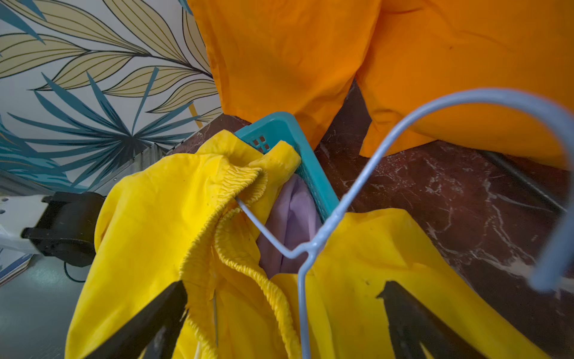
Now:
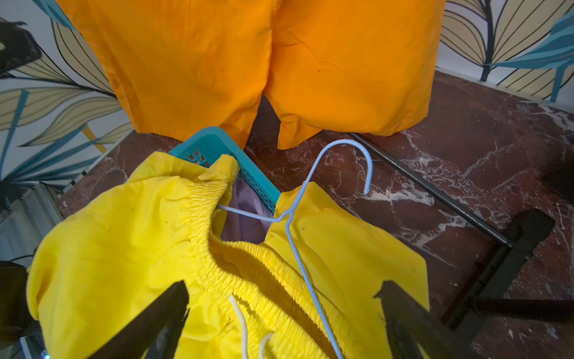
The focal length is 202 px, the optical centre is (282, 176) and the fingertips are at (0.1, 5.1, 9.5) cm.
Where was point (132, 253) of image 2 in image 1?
[173, 226]
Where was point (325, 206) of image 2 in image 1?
[417, 259]
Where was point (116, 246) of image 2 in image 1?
[160, 213]
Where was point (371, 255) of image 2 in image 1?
out of view
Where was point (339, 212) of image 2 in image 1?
[447, 278]
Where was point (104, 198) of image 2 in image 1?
[163, 162]
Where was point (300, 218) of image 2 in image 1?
[359, 264]
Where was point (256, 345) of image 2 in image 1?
out of view
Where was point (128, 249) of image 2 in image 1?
[171, 220]
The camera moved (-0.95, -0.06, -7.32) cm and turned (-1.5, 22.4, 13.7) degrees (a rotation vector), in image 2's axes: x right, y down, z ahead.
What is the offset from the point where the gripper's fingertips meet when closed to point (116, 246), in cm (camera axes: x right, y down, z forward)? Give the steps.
Match in image 1: (160, 213)
Lens distortion: small
With the camera's turn undone = (160, 213) rotated by (1.5, -22.4, -13.7) degrees = (32, 273)
Disparity in x = 32 - 116 = -84 px
Pixels from centre = 32 - 282 = -250 px
Depth = (focal length × move right - pixels from centre × move ahead) / disparity = (202 × (-0.95) - (-250) × (-7.32)) / (-84) = (-191.9 - 1830) / (-84) = -2021.9 / (-84) = 24.1 cm
Right of the camera ≈ -19.9 cm
Down from the camera ≈ 7.7 cm
From the fingertips = (right, down, depth) - fingertips = (-19.9, 7.7, 24.1) - (0.1, 5.1, 9.5) = (-20.0, 2.6, 14.6) cm
If I closed now, would that point be between the fingertips? no
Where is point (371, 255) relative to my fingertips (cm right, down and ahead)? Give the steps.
Match in image 1: out of view, so can't triangulate
Depth ≈ 19.3 cm
Right of the camera ≈ 8.6 cm
Down from the camera ≈ 7.0 cm
From the fingertips = (right, down, depth) - fingertips = (8.6, 7.0, 19.3) - (0.1, 5.1, 9.5) = (8.5, 1.9, 9.8) cm
If I closed now, would that point be between the fingertips? no
